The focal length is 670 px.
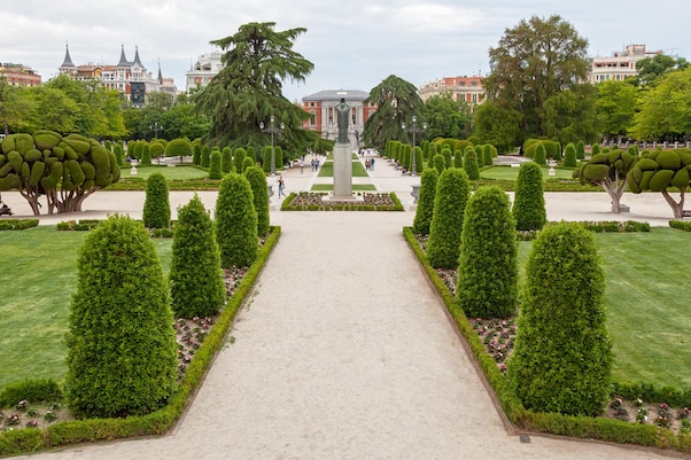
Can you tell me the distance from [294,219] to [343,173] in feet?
16.3

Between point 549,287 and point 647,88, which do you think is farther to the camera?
point 647,88

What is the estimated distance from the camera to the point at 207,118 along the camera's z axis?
78282 millimetres

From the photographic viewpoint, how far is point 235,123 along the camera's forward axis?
4601cm

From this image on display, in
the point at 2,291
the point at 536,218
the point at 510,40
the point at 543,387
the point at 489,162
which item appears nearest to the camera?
the point at 543,387

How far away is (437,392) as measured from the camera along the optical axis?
304 inches

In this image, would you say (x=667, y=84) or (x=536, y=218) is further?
(x=667, y=84)

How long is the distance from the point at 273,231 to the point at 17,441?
12.1m

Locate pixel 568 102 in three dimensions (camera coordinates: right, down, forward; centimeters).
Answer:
(1799, -1027, 5435)

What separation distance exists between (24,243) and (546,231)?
1400 cm

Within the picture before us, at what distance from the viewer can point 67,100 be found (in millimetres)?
56530

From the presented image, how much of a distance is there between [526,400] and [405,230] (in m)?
11.4

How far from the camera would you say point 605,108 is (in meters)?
69.2

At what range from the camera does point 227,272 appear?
44.7 feet

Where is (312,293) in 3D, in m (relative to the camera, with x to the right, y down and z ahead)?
(-0.59, 1.14, 12.19)

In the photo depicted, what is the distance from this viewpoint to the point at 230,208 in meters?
14.0

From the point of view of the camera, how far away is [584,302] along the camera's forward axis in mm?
6836

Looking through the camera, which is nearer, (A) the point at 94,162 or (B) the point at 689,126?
(A) the point at 94,162

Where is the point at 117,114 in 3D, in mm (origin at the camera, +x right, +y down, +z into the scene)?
(-23748, -12084, 70211)

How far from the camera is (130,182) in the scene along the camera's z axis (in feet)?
108

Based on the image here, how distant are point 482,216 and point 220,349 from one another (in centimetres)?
445

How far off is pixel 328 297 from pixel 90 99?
59488mm

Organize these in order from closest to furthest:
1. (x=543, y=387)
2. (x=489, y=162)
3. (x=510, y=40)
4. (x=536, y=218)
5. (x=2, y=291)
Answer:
(x=543, y=387)
(x=2, y=291)
(x=536, y=218)
(x=489, y=162)
(x=510, y=40)
